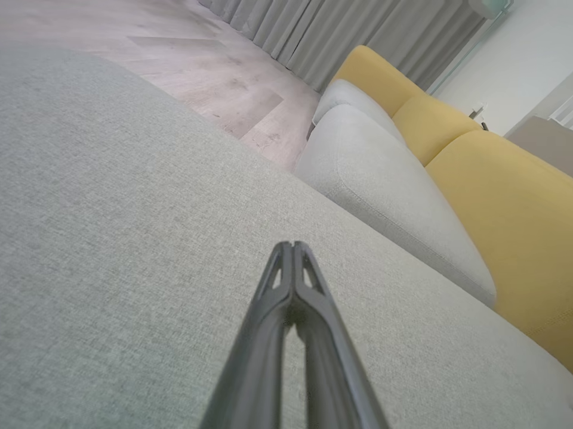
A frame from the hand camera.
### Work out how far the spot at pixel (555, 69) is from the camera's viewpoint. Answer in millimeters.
1572

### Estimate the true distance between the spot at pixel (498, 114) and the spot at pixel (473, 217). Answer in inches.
47.7

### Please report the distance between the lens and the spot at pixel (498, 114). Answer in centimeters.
181.7

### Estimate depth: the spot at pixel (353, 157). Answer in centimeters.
76.0

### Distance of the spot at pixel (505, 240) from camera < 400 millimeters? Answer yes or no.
No

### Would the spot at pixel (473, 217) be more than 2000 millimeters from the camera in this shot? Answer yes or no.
No

